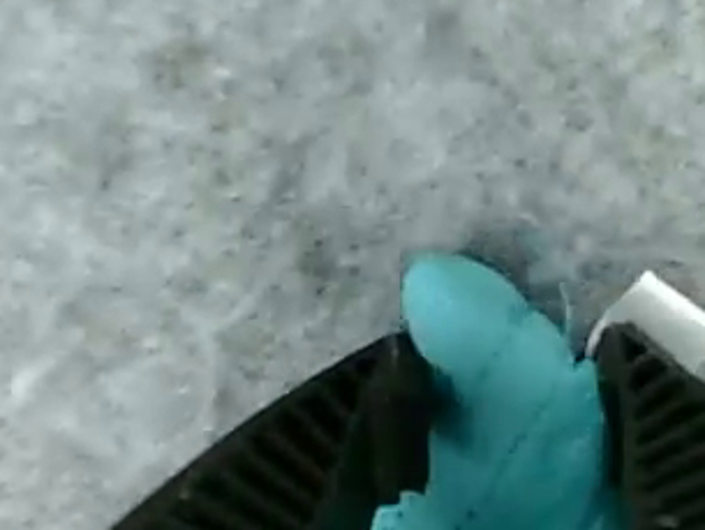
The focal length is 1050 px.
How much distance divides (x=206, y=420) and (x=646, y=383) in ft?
0.169

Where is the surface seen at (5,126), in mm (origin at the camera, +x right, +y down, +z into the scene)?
(-35, -14, 112)

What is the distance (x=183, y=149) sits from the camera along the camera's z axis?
112mm

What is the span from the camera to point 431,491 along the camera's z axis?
0.123m

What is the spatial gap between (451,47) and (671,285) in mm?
37

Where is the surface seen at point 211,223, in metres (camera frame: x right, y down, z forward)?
(-0.015, -0.005, 0.116)

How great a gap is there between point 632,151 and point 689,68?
1.1 centimetres

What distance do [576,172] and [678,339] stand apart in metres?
0.025

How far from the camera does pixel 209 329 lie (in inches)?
4.83

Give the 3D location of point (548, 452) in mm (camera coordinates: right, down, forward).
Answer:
(22, 21, 118)

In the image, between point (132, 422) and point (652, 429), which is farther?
point (132, 422)

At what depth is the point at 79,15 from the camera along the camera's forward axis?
0.346ft

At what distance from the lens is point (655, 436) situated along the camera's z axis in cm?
10.4

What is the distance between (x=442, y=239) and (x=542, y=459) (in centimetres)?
2.7

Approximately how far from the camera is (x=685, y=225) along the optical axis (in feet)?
0.366

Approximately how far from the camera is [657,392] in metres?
0.109

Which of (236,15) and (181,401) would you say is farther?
(181,401)

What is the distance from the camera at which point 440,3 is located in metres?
0.102

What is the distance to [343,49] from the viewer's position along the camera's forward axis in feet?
0.344
